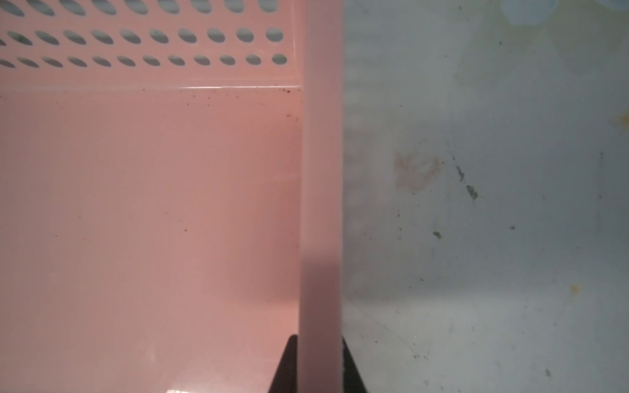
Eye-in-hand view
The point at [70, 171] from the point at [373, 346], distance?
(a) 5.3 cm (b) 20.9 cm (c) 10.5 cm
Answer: b
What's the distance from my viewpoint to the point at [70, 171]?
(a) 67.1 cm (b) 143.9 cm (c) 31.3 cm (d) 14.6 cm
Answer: d
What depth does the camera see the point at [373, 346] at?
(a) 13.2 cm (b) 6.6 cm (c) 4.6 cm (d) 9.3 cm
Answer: a
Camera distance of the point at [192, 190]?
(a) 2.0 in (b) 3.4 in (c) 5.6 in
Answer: c
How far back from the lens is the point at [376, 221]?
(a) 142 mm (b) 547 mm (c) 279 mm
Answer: a
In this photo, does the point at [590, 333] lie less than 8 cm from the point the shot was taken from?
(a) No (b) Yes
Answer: a
